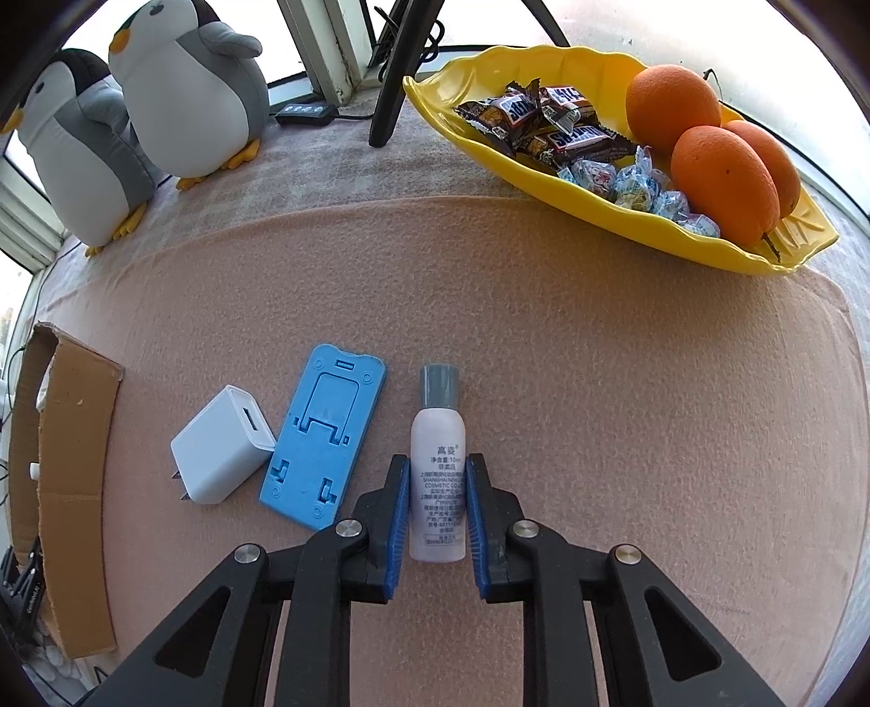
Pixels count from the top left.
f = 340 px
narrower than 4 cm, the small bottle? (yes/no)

yes

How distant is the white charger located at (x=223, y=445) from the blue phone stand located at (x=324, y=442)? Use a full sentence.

The direct distance between the blue phone stand and the white charger works out to 4.5 cm.

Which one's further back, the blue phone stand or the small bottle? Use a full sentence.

Between the small bottle and the blue phone stand, the one that lies farther from the camera is the blue phone stand.

